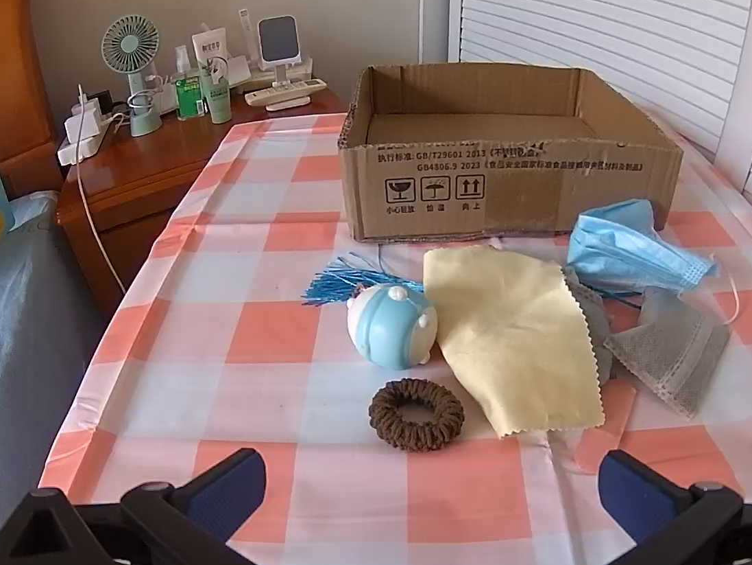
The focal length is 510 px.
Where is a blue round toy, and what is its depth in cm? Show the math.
Location: (393, 325)
Edges: (347, 326), (436, 326)
Span in the image = 436 - 347 = 89 px
True span ≈ 4.6 cm
Depth = focal length · true span / span in the image = 510 · 4.6 / 89 = 26.4 cm
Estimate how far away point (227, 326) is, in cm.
30.8
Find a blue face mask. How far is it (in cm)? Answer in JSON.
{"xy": [635, 253], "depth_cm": 29.2}
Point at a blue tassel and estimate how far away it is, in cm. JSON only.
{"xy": [336, 284], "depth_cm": 33.3}
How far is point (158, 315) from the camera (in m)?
0.31
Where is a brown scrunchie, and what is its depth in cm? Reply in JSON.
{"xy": [417, 414], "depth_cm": 25.4}
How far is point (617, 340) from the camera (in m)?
0.27
